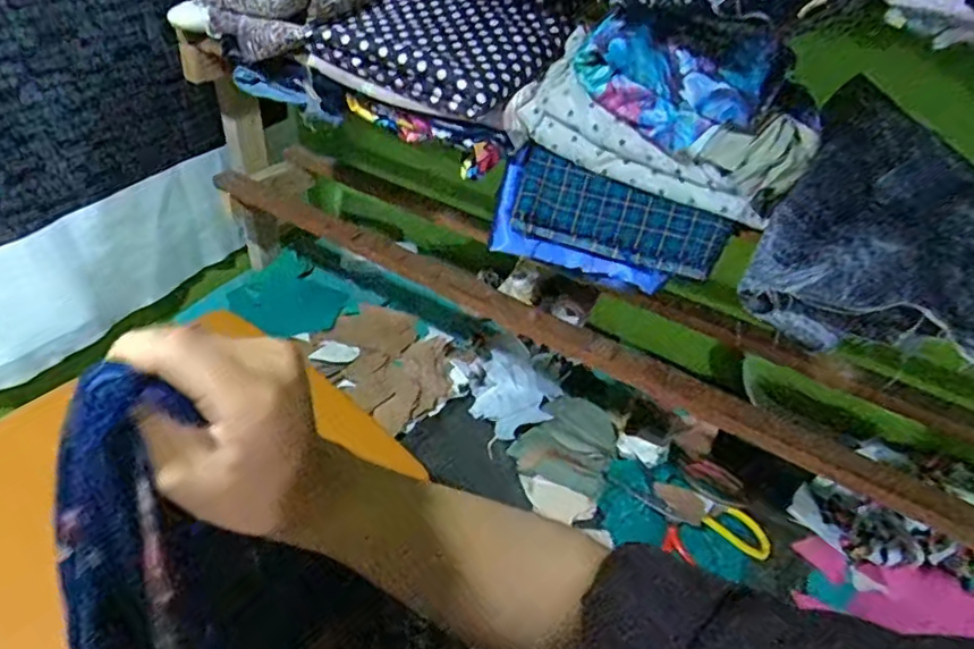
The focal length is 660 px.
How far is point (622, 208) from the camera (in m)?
0.643
